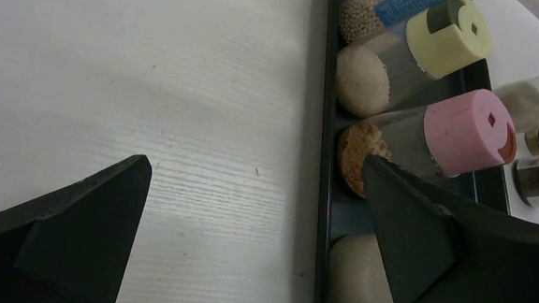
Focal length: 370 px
Operator question: is the tray near [328, 174] on the right of the gripper? yep
remaining gripper advance to the tray near [328, 174]? A rough figure will do. ~5 centimetres
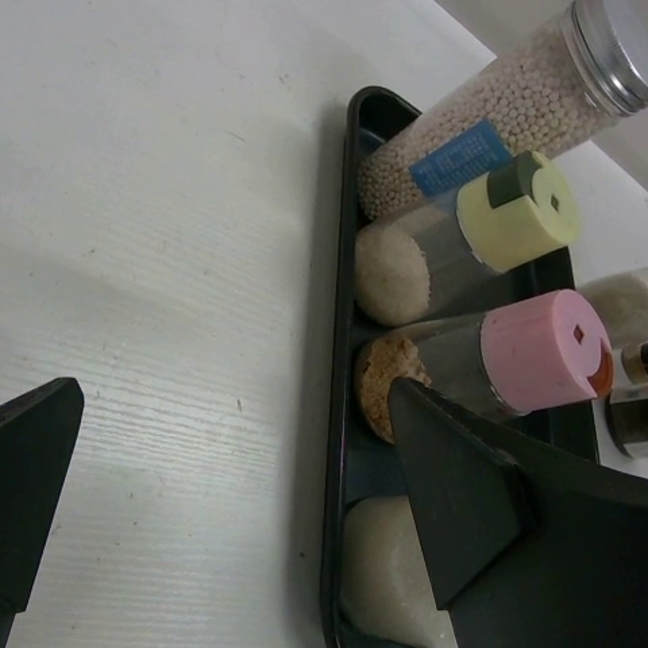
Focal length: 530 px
Operator question: is the silver-capped near [502, 108] on the right of the gripper? yep
remaining gripper advance to the silver-capped near [502, 108]? A rough figure will do. ~16 centimetres
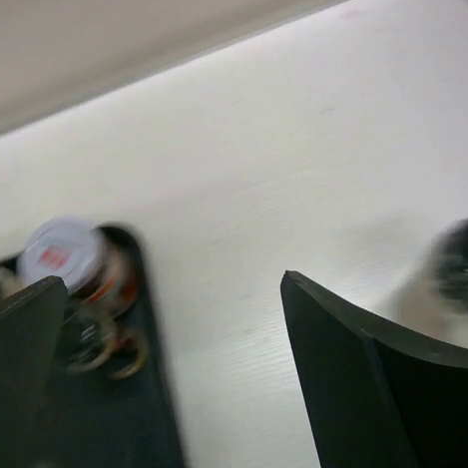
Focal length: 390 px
Operator question: is the white cap on the right of the gripper? nope
remaining gripper advance to the white cap? A rough figure will do. ~9 centimetres
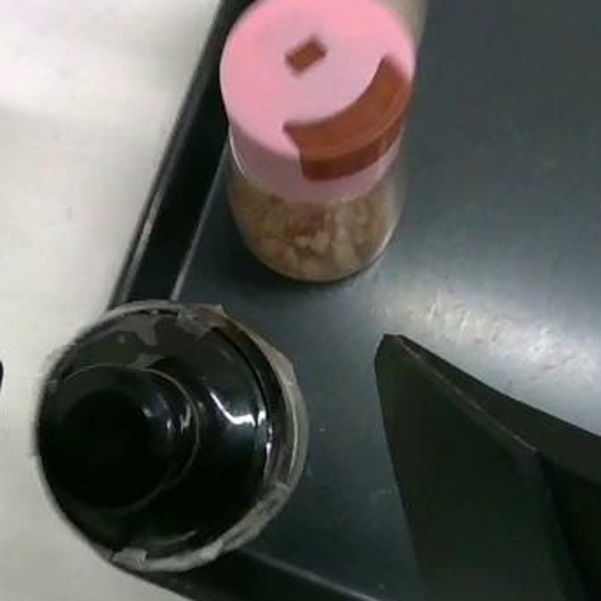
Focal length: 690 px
Operator question: is the pink-capped jar near [319, 105] on the right of the gripper? yep
remaining gripper advance to the pink-capped jar near [319, 105]? A rough figure will do. ~5 centimetres
